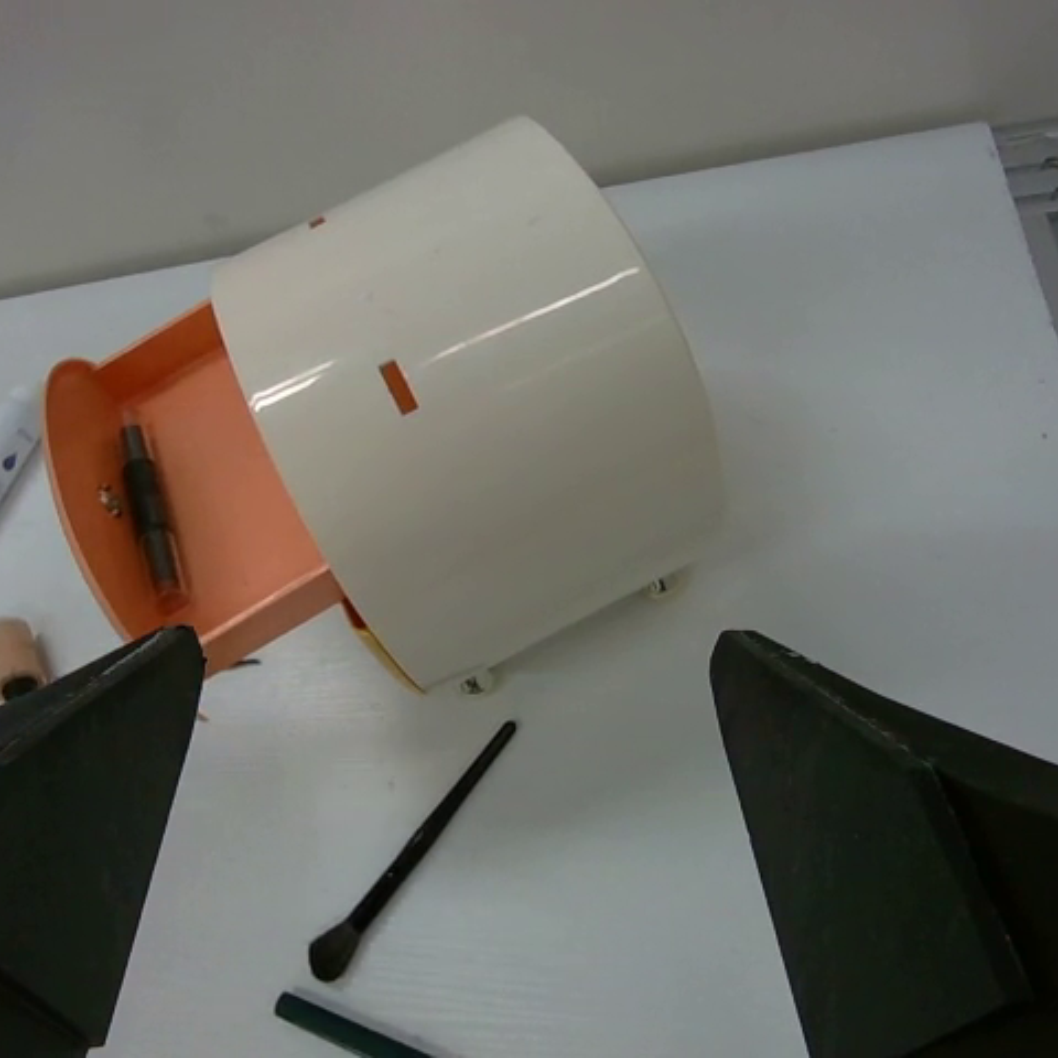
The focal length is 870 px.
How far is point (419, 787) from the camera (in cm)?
50.3
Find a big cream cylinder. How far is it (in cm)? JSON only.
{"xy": [461, 358], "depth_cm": 33.5}
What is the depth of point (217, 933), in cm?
49.7
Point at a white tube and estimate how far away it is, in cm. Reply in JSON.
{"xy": [5, 446], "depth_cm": 71.8}
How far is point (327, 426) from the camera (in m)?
0.334
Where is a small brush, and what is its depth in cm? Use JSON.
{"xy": [333, 948], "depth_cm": 46.5}
